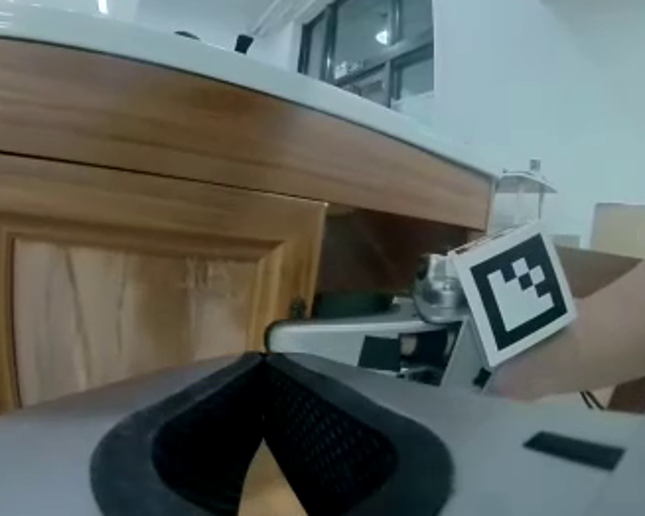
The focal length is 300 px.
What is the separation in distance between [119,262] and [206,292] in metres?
0.064

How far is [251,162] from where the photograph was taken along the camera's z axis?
197 mm

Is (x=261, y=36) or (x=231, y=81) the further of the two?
(x=261, y=36)

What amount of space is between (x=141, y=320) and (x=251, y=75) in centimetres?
19.1

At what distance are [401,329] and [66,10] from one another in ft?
0.956

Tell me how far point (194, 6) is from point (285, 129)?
661.5cm

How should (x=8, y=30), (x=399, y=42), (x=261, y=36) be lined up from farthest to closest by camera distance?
(x=261, y=36)
(x=399, y=42)
(x=8, y=30)

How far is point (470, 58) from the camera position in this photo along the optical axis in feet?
7.787

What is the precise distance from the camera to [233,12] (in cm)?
452.5

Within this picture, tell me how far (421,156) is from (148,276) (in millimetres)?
278

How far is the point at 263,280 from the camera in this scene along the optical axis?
0.224 metres

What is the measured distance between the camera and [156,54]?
14.1 cm

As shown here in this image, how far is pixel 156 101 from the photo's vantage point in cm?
15.0

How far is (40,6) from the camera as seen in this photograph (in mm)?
87

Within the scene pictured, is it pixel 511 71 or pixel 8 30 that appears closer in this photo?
pixel 8 30

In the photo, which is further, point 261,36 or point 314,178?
point 261,36

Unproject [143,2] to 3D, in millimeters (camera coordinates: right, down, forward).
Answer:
(-3216, -4786, 3618)

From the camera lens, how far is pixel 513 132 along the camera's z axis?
2195 millimetres

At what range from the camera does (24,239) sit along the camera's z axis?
0.124 metres

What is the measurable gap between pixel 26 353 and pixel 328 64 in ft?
17.850

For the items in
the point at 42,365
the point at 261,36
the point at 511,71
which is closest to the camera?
the point at 42,365

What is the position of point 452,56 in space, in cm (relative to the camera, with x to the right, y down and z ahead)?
(139.4, -193.6, 251.4)

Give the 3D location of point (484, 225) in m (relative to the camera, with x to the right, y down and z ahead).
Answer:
(0.228, -0.040, 0.406)
